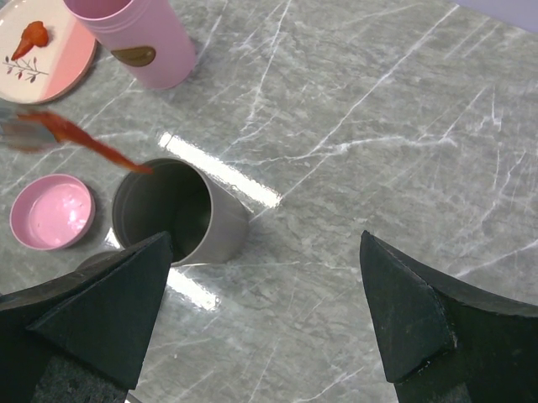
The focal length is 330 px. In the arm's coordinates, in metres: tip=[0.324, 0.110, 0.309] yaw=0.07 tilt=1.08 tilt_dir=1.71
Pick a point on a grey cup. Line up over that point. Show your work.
Grey cup: pixel (176, 201)
Where the gripper would land: (302, 257)
Offset right in the picture ≈ -0.165 m
Offset up in the picture ≈ 0.075 m
Picture right, in the arm's axes = (cos(yaw), sin(yaw)) = (cos(0.07), sin(0.07)) = (0.998, 0.070)
Picture up, in the arm's axes = (-sin(yaw), cos(yaw)) = (-0.070, 0.998)
Move = offset right × picture right + offset up × picture up = -0.165 × (0.998, 0.070) + 0.075 × (-0.070, 0.998) = (-0.170, 0.063) m
Target = tip + move = (0.324, 0.110) + (-0.170, 0.063) = (0.154, 0.173) m
Distance to move = √((-0.170)² + 0.063²) = 0.181 m
Lined up to begin with (within 0.02 m)? 0.181 ≥ 0.02, so no
